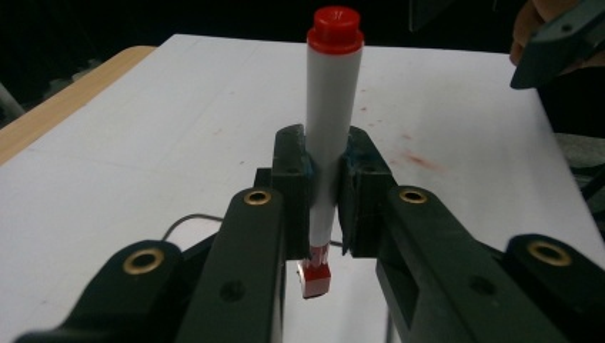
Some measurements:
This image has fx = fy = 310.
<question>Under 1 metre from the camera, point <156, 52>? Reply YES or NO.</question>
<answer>YES</answer>
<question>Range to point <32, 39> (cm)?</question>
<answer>147.8</answer>
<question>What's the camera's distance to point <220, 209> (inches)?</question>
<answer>9.5</answer>
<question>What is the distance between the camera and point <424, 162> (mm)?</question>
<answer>264</answer>
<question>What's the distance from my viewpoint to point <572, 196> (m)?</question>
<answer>0.231</answer>
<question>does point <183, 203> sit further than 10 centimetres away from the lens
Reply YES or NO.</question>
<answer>YES</answer>
